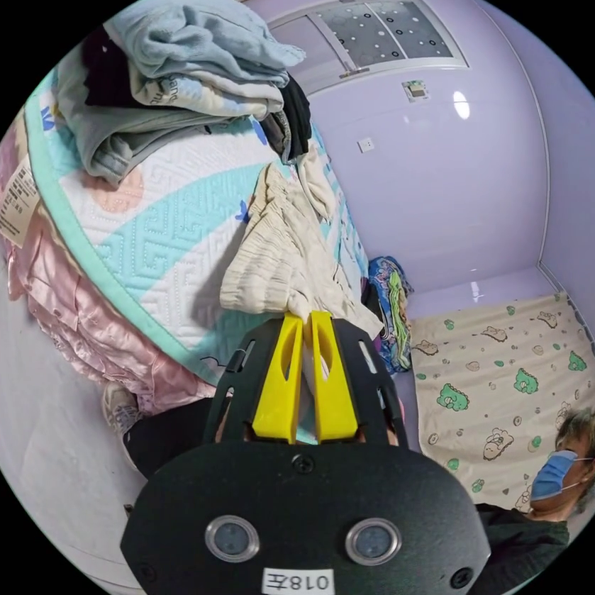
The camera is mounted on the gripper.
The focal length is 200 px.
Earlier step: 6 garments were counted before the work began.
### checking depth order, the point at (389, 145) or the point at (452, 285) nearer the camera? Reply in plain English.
The point at (389, 145), I think.

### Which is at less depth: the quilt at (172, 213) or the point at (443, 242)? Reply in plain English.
Going with the quilt at (172, 213).

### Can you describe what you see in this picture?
A black gripper with yellow fingertips is at a cream garment on a bed with a colourful quilted cover, near a stack of folded clothes, while a person in a blue face mask is at the lower right.

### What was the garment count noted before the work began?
6 garments

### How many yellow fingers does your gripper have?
Two fingers

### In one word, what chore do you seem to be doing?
Folding

